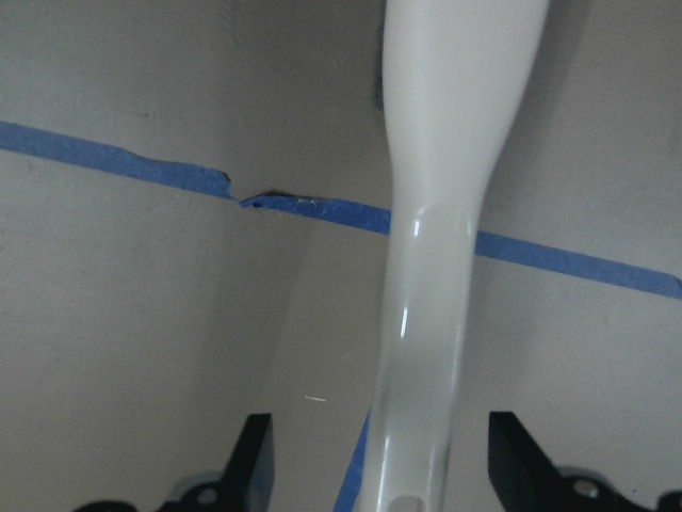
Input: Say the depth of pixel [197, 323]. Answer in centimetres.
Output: 20.5
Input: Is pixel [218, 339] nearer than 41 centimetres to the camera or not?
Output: yes
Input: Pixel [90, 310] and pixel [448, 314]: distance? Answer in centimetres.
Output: 15.0
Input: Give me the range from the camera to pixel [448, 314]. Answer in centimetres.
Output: 12.5
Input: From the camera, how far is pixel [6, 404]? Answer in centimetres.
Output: 21.7
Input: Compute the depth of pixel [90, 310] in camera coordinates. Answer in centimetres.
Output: 20.0
